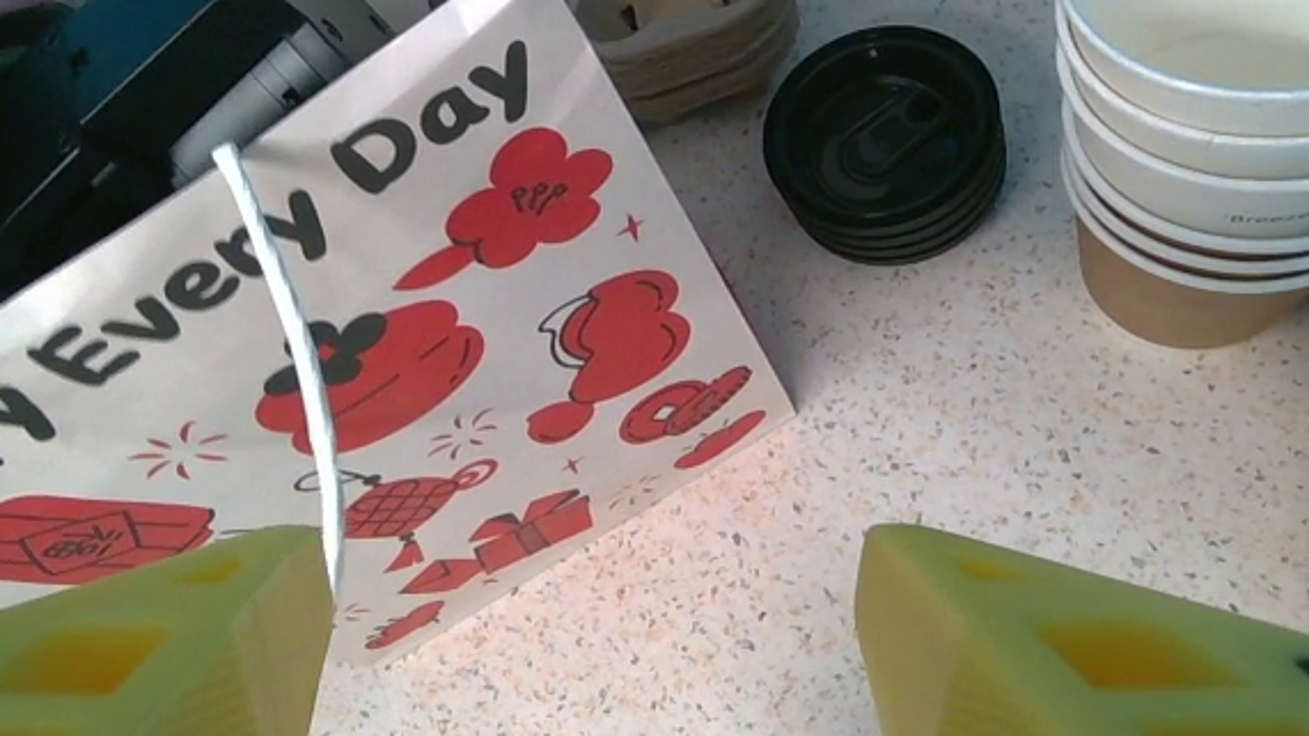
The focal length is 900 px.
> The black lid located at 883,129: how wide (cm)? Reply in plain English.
The black lid located at 883,129 is roughly 8.7 centimeters across.
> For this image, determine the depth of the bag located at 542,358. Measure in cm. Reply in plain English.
The camera is separated from the bag located at 542,358 by 24.1 centimeters.
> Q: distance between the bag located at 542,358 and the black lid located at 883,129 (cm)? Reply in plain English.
distance from the bag located at 542,358 to the black lid located at 883,129 is roughly 19.8 centimeters
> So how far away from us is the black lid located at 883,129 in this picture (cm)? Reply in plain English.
The black lid located at 883,129 is at a depth of 36.6 centimeters.
